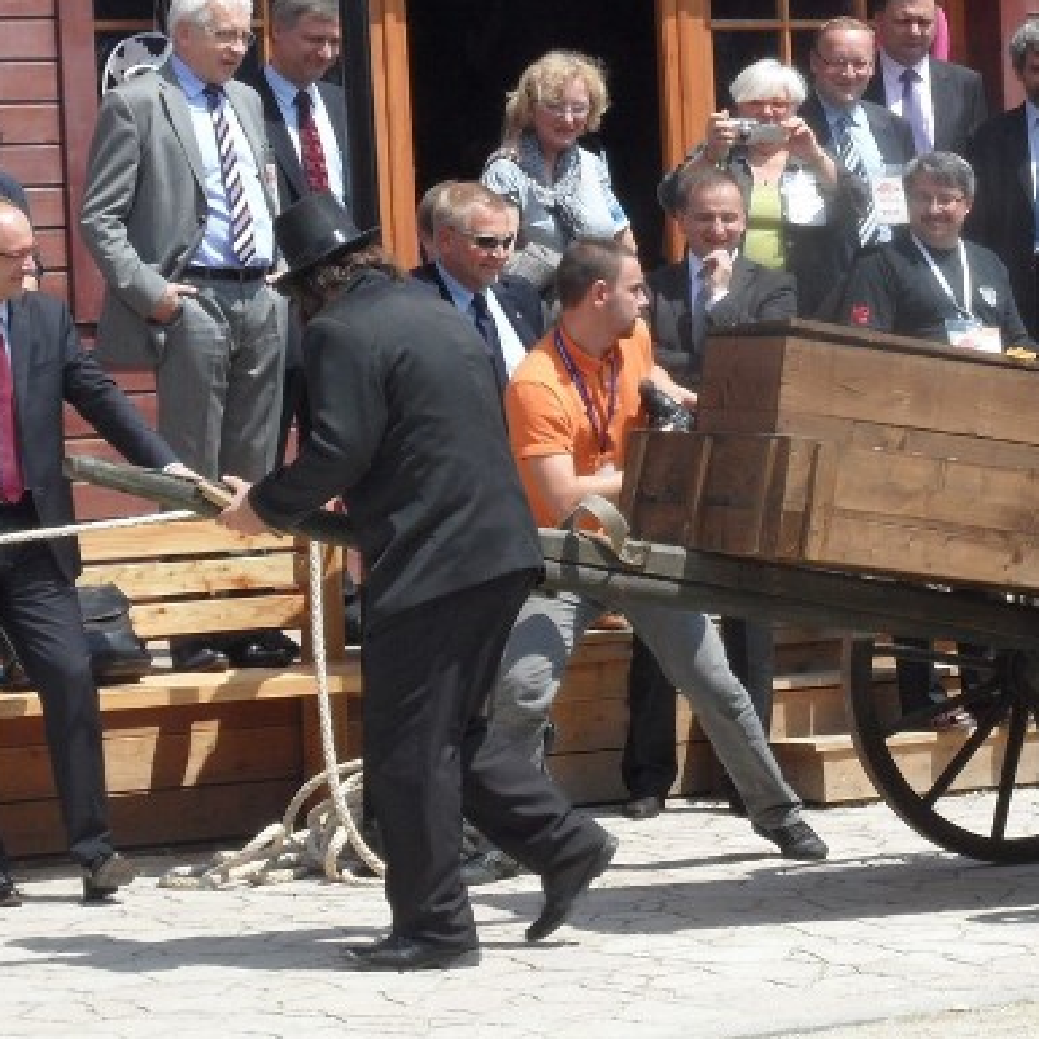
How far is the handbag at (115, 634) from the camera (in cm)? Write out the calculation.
Opposite edges: (103, 583), (125, 684)
Actual span ~ 28.2 cm
Apparent span = sqrt((125 - 103)**2 + (684 - 583)**2) = 103 px
Focal length ~ 3930 px
Depth = focal length * actual span / apparent span = 3930 * 28.2 / 103 = 1076.0 cm
